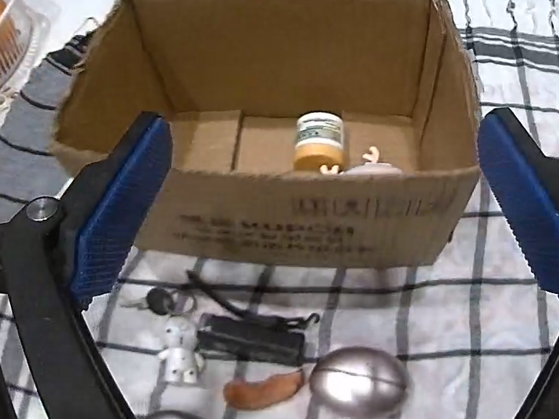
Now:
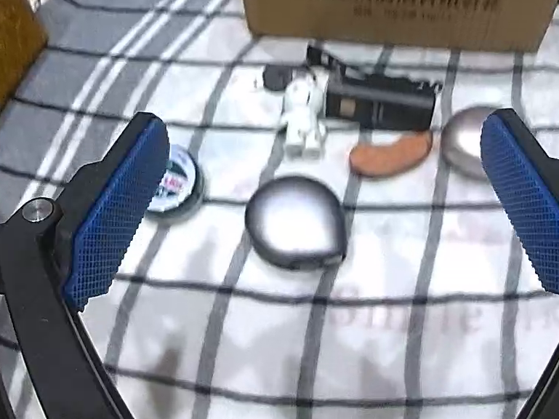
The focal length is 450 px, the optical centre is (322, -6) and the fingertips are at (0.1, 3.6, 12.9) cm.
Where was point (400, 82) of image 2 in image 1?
[272, 321]
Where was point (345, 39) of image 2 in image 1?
[225, 259]
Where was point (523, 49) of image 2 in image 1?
[416, 264]
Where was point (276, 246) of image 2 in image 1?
out of view
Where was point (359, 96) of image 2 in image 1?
[229, 340]
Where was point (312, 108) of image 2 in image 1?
[187, 348]
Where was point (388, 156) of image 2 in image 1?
[259, 393]
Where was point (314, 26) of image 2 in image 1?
[192, 251]
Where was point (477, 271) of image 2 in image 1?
out of view
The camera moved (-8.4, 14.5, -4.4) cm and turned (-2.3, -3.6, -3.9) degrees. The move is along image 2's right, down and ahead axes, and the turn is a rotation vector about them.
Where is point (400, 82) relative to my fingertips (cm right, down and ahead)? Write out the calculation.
Same point in image 1: (272, 321)
Lens distortion: too large to triangulate
Estimated depth ≈ 28.1 cm
Right of the camera ≈ 5.0 cm
Down from the camera ≈ 5.7 cm
Offset = (right, down, depth) − fingertips = (5.0, 5.7, 28.1) − (0.1, 3.6, 12.9) = (4.9, 2.1, 15.2) cm
Would the fingertips close on that exact spot? no
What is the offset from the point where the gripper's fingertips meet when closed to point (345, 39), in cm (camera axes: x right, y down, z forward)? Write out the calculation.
Same point in image 1: (225, 259)
Lens distortion: too large to triangulate
Estimated depth ≈ 33.8 cm
Right of the camera = (x − centre x) × depth ÷ focal length = (345 − 322) × 33.8 ÷ 450 = 1.7 cm
Down from the camera = (y − centre y) × depth ÷ focal length = (39 − (-6)) × 33.8 ÷ 450 = 3.4 cm
Offset = (right, down, depth) − fingertips = (1.7, 3.4, 33.8) − (0.1, 3.6, 12.9) = (1.6, -0.2, 20.9) cm
Would the fingertips close on that exact spot? no
